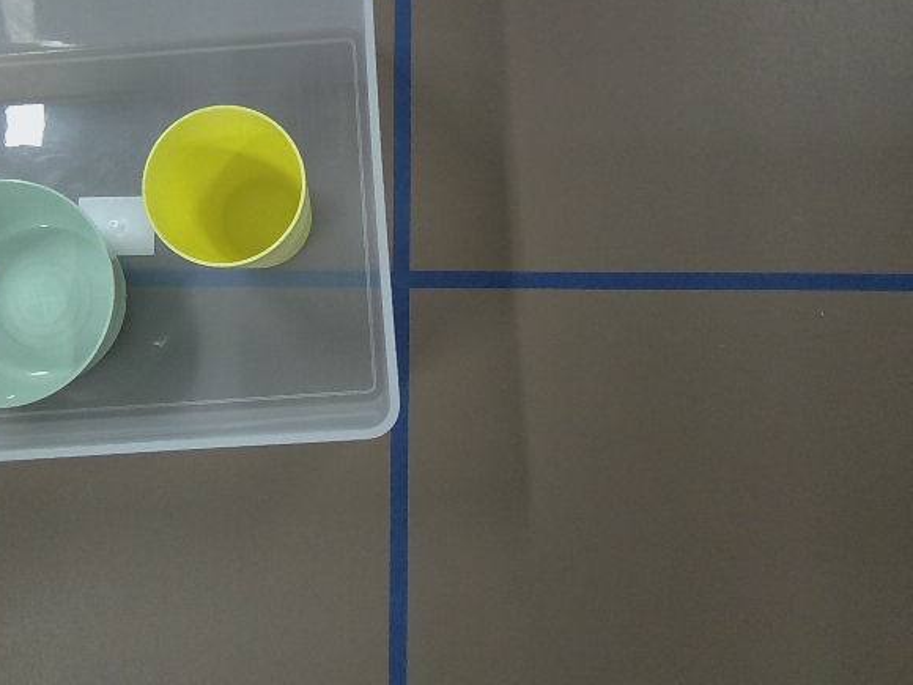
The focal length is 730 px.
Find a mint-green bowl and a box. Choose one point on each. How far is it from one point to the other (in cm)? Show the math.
Mint-green bowl: at (16, 287), depth ≈ 42.6 cm
Box: at (123, 30), depth ≈ 42.8 cm
Gap in the image plane ≈ 16.2 cm
Depth gap = 42.8 − 42.6 = 0.2 cm
Distance = √(gap in the image plane² + depth gap²) = √(16.2² + 0.2²) = 16.2 cm
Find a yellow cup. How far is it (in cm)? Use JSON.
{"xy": [225, 185], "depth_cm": 41.7}
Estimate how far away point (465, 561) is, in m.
0.41
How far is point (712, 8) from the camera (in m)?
0.43
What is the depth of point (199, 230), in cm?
39.8
